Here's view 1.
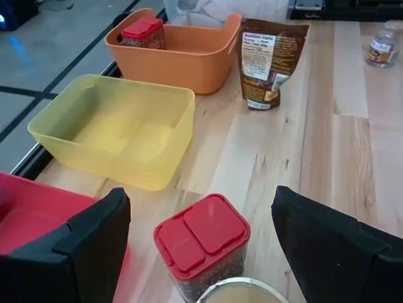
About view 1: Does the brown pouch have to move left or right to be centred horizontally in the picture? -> left
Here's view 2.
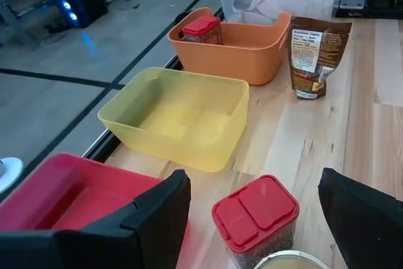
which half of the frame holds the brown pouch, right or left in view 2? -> right
